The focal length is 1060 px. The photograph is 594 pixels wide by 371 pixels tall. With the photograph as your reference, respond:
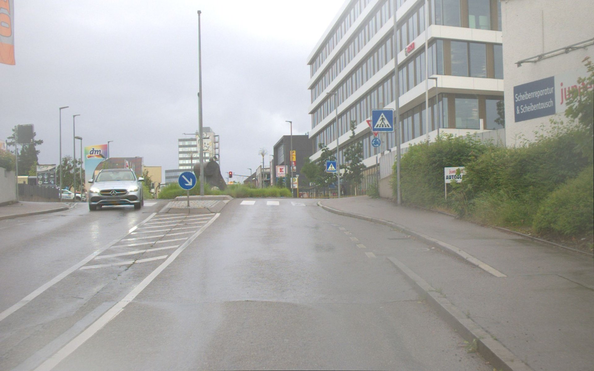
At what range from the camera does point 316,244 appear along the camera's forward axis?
1448 inches

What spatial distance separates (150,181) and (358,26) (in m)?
8.90

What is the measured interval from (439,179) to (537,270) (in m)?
17.8

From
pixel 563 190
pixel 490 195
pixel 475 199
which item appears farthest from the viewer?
pixel 475 199

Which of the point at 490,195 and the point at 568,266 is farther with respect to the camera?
the point at 490,195

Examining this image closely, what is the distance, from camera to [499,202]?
2277 cm

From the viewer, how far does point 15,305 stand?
11854mm

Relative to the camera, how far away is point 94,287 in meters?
13.3

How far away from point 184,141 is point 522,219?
1571 cm

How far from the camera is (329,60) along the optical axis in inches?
1444

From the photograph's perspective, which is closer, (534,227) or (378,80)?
(534,227)

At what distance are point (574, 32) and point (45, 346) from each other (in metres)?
21.1

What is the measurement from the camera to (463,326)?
376 inches

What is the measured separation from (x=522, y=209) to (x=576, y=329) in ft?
42.1

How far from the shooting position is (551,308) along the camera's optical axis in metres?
10.4

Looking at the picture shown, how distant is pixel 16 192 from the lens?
42.6 metres

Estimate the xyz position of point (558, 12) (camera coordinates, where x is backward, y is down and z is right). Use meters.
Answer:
(-27.99, -4.45, 6.96)

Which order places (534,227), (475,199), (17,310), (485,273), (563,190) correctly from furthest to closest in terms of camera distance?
(475,199) → (534,227) → (563,190) → (485,273) → (17,310)

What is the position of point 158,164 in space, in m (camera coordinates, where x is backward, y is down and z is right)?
(-34.33, -0.55, -4.42)

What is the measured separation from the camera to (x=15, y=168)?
4316 centimetres

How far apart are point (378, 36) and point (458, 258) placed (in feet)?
69.7

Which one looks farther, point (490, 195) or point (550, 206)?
point (490, 195)

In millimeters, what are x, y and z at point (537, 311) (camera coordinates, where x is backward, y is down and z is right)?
(-10135, 1236, 2323)
